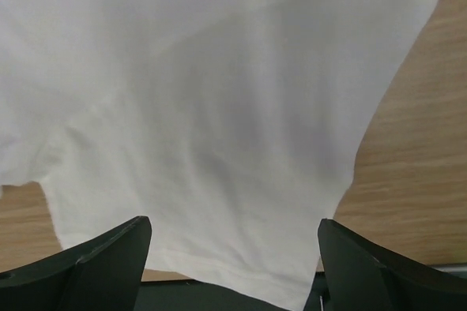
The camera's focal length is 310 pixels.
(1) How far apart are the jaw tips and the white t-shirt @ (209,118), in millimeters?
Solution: 61 mm
